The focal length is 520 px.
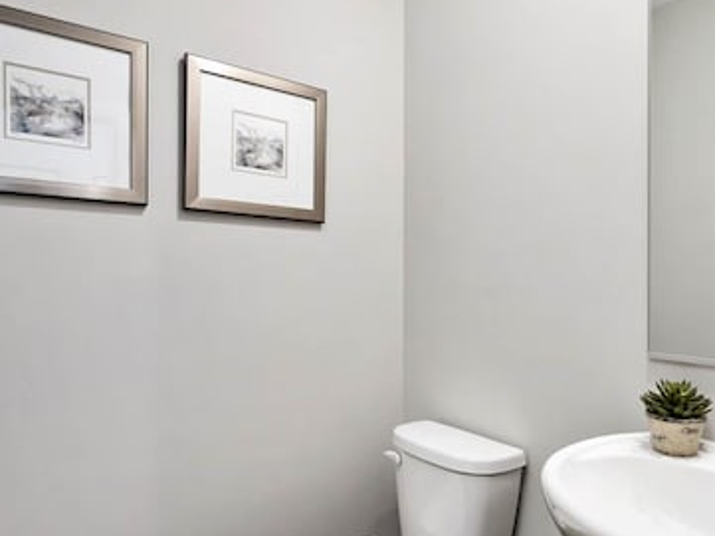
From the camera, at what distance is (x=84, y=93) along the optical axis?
53.5 inches

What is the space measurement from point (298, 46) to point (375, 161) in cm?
42

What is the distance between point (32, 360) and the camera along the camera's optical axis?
1.29 meters

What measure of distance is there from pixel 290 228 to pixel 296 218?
0.12ft

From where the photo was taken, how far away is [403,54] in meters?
1.87

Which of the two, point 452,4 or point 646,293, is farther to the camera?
point 452,4

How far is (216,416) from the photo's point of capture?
150cm

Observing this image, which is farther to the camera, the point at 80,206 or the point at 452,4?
the point at 452,4

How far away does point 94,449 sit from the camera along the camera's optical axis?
1.35 metres

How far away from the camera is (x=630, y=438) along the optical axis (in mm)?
1012

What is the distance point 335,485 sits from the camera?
1688 millimetres

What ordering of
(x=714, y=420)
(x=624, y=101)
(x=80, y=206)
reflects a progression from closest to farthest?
(x=714, y=420) → (x=624, y=101) → (x=80, y=206)

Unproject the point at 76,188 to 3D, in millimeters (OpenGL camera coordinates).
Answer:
(-658, 183, -1336)

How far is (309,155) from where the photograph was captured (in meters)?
1.67

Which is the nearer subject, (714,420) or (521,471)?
(714,420)

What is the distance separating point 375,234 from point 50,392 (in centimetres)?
102

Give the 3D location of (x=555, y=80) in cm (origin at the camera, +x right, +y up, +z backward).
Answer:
(51, 48, -131)

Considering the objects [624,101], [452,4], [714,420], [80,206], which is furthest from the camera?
[452,4]

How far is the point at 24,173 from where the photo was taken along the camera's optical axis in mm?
1294

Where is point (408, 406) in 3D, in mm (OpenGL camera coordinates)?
(192, -497, -1815)

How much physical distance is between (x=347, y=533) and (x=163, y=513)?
61 cm

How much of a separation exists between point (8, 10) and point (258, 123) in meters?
0.59

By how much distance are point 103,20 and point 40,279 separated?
0.65 metres
